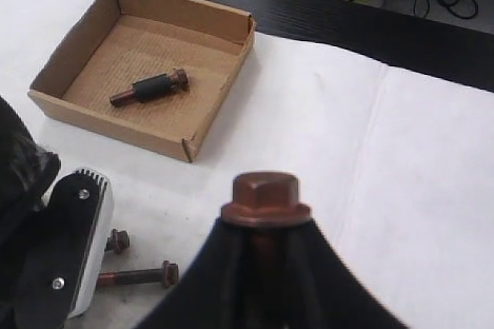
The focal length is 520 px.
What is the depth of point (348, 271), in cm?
9.2
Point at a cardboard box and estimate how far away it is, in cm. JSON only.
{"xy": [139, 33], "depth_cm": 54.1}
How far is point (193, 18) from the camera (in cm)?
53.0
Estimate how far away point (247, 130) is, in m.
0.474
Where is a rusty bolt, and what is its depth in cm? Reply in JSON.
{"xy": [265, 201], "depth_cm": 11.0}
